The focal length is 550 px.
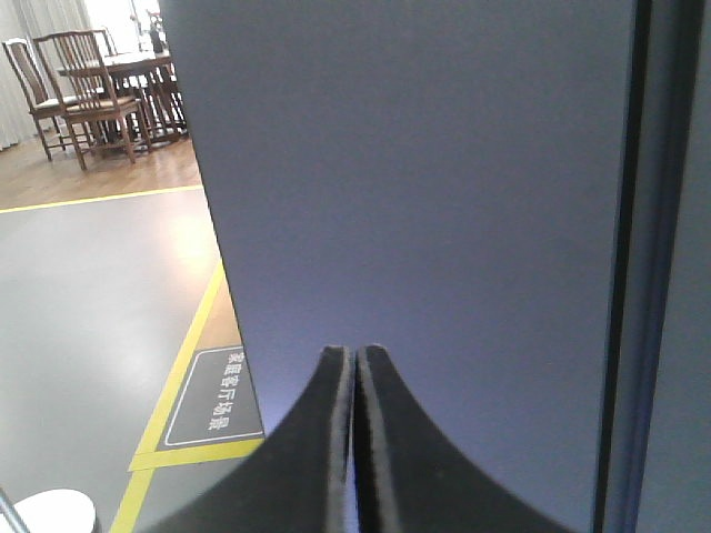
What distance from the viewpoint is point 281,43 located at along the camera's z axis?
44.1 centimetres

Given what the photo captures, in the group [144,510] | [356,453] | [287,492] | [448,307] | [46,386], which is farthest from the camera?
[46,386]

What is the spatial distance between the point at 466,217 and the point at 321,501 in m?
0.461

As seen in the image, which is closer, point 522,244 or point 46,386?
point 522,244

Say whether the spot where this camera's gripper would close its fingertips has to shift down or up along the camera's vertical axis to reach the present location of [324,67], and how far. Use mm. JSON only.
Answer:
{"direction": "up", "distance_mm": 180}

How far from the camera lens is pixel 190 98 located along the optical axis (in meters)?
0.455

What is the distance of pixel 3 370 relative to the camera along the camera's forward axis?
76.09 inches

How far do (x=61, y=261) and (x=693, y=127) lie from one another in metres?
2.896

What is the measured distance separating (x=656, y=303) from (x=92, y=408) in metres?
1.616

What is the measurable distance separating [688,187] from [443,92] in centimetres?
24.1

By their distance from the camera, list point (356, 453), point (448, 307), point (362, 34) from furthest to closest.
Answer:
point (448, 307) > point (362, 34) > point (356, 453)

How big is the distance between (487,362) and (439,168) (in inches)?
8.65

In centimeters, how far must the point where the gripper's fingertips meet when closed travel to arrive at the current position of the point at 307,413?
3.5

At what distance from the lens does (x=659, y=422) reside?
24.02 inches

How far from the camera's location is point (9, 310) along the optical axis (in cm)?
235.7

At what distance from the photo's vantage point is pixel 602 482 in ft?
2.174

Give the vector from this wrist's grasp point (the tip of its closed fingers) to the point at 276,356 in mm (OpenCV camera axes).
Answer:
(-82, 81, 441)

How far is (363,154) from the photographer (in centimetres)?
48.0

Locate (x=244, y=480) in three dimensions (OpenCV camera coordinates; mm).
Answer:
(-14, 29, 68)

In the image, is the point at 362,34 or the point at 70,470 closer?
the point at 362,34

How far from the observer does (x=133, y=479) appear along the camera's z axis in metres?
1.381

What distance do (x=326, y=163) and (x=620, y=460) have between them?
50.2 cm

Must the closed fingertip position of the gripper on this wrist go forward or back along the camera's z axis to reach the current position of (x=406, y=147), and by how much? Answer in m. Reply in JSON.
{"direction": "forward", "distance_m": 0.359}

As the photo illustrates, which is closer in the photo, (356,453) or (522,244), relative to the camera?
(356,453)

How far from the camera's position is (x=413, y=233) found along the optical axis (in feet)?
1.681

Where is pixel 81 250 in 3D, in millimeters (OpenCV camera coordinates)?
(-1425, 5, 2858)

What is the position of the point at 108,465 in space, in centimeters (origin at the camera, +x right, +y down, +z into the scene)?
(-64.6, 56.7, 143.9)
